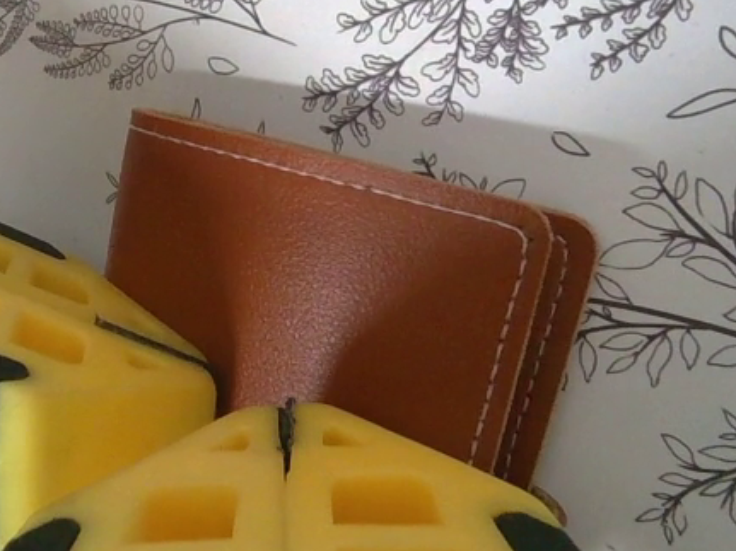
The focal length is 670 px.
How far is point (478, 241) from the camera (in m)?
0.088
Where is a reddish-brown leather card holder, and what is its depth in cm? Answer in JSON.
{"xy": [405, 301], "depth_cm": 9.2}
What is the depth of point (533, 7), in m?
0.099
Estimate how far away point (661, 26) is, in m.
0.092
